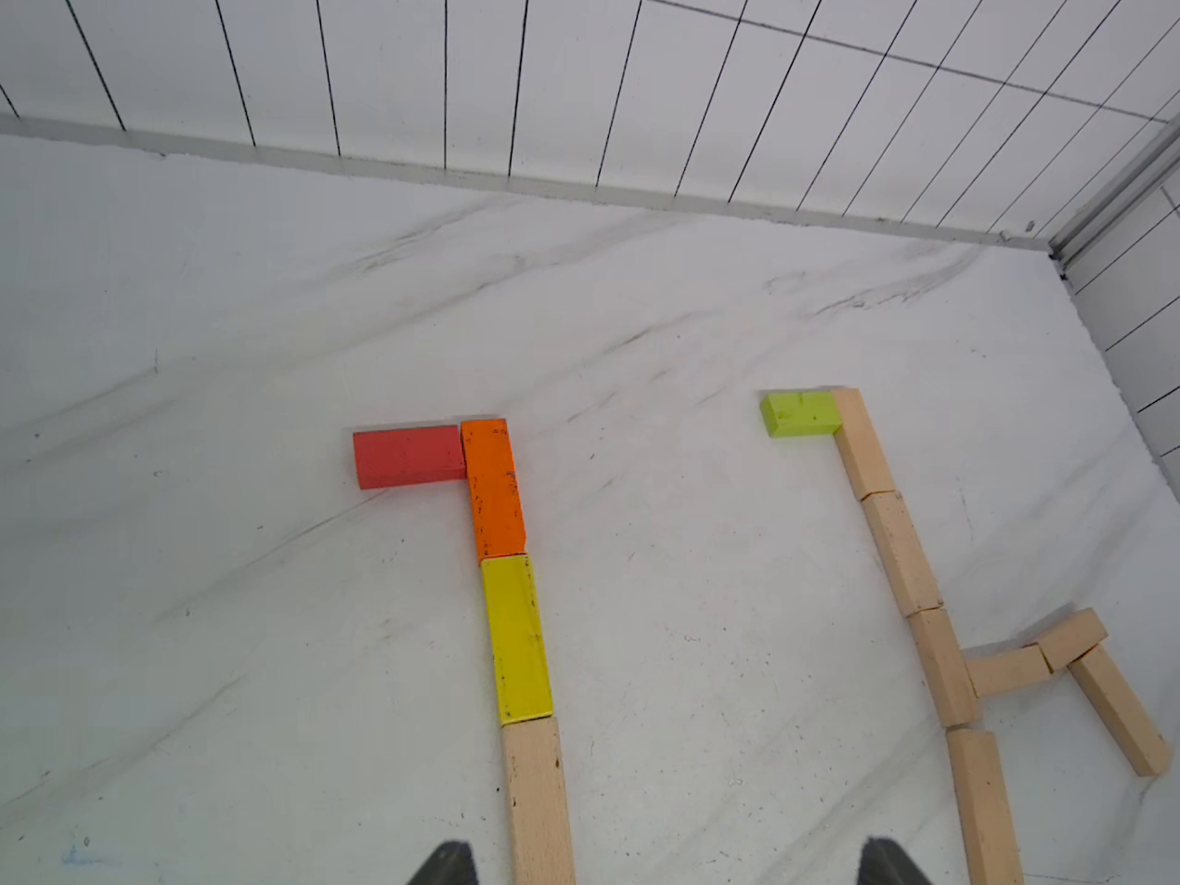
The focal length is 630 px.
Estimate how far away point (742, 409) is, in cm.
48.6
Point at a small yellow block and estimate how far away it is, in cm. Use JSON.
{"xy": [514, 620], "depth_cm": 35.3}
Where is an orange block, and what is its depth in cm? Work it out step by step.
Position in the image: (496, 504)
Edges: (482, 420), (503, 555)
Apparent size = √((503 − 482)² + (555 − 420)²) = 137 px
Physical size ≈ 8.4 cm
Distance = focal length × physical size ÷ apparent size = 630 × 8.4 ÷ 137 = 38.6 cm
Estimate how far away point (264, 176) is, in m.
0.43
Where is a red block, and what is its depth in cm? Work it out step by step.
Position in the image: (396, 454)
Edges: (354, 461), (462, 449)
Apparent size = √((462 − 354)² + (461 − 449)²) = 109 px
Physical size ≈ 6.1 cm
Distance = focal length × physical size ÷ apparent size = 630 × 6.1 ÷ 109 = 35.3 cm
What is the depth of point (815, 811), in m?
0.38
